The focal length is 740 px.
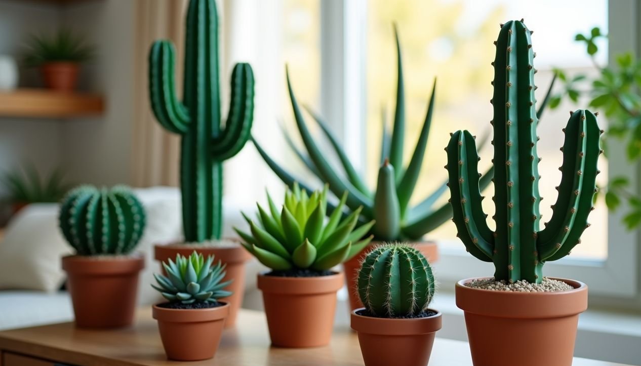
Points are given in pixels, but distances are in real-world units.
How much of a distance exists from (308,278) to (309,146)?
0.27 metres

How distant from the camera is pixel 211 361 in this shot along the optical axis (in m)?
1.10

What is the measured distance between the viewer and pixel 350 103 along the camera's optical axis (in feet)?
7.54

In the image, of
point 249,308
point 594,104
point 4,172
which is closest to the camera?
point 594,104

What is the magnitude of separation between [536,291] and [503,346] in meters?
0.08

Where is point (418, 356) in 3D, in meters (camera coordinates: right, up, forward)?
(0.13, -0.23, 0.97)

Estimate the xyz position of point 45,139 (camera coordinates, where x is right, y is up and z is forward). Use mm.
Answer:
(-1190, 189, 3194)

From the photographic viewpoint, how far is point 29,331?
134 cm

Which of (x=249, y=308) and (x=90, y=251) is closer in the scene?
(x=90, y=251)

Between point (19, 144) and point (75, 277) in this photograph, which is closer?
point (75, 277)

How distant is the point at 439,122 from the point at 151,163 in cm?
108

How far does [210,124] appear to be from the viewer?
1.39 m

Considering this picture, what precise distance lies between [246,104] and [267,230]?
10.3 inches

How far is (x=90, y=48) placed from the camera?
120 inches

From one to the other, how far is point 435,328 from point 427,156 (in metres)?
1.28

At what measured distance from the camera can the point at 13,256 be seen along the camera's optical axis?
2085mm

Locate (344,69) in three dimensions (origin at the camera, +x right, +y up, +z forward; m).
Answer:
(0.07, 0.35, 2.28)

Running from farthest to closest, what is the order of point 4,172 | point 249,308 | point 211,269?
point 4,172 > point 249,308 > point 211,269

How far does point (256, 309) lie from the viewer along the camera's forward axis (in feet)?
6.65

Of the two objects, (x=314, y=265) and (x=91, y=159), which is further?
(x=91, y=159)

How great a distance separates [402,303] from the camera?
0.97 m

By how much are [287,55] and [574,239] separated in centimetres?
176

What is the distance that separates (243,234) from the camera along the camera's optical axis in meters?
1.19
